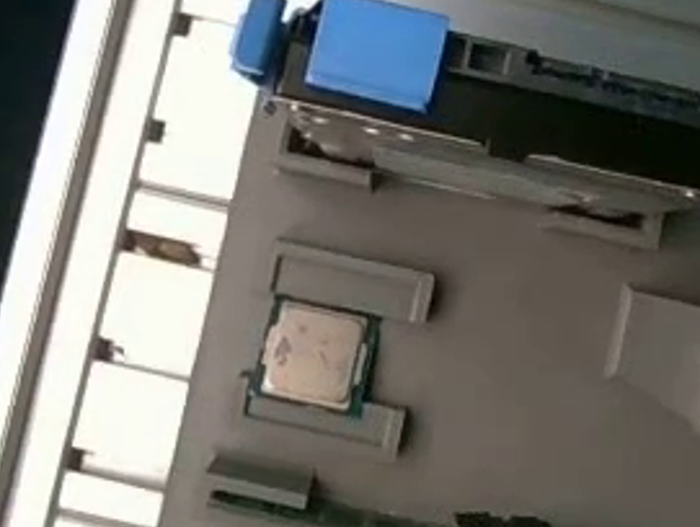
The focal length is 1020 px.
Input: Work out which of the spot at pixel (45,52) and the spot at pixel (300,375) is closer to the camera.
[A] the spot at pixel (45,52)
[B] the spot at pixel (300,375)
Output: B
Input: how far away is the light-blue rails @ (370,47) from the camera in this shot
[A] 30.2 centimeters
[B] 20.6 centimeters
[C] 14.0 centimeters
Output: B
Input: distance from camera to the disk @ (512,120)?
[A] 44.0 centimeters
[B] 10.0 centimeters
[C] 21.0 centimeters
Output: C
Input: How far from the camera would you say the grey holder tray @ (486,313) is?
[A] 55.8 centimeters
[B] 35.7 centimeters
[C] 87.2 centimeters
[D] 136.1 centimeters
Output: B
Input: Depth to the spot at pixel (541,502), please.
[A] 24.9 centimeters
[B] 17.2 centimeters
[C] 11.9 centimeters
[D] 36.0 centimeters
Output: D
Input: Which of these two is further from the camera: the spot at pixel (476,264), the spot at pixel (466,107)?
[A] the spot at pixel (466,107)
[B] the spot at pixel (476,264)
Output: B
